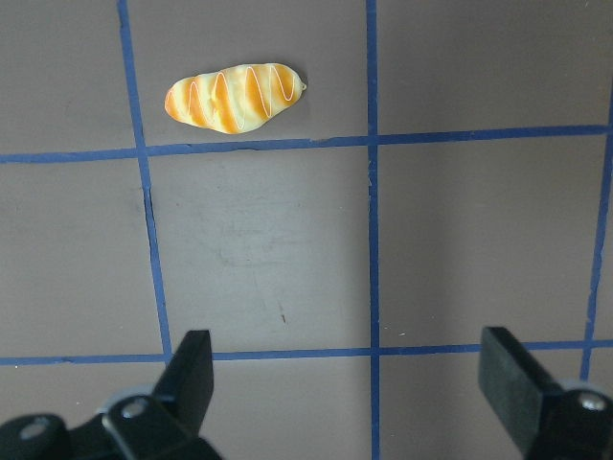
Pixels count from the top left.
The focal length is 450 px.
From the lens, the toy bread roll is about 40.8 centimetres away.
The physical length of the toy bread roll comes to roughly 13.1 centimetres.
The span of the toy bread roll from edge to edge is 5.8 centimetres.
